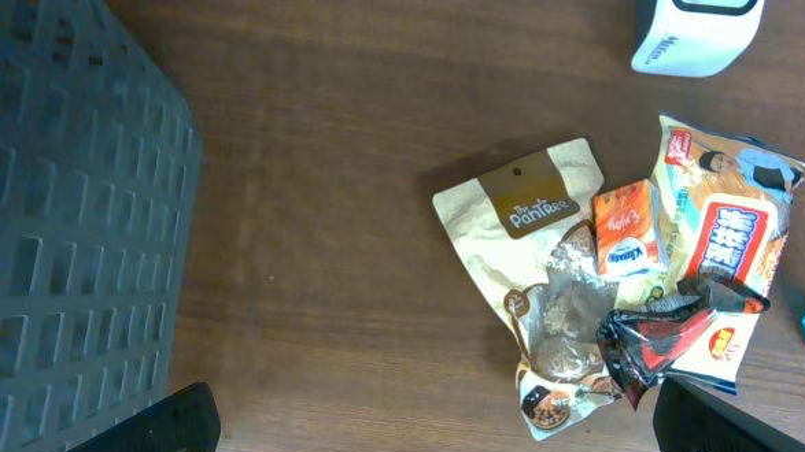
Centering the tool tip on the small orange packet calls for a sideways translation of 153mm to the right.
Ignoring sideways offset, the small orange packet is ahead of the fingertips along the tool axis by 242mm.
